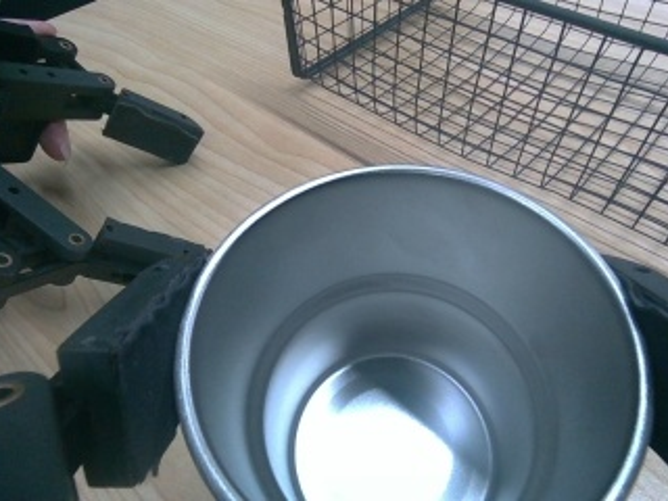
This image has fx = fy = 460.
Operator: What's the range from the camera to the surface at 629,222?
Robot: 189 millimetres.
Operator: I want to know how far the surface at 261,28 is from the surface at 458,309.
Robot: 290 millimetres.
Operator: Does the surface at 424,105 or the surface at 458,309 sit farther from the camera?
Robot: The surface at 424,105.
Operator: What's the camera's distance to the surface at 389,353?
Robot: 117 millimetres.
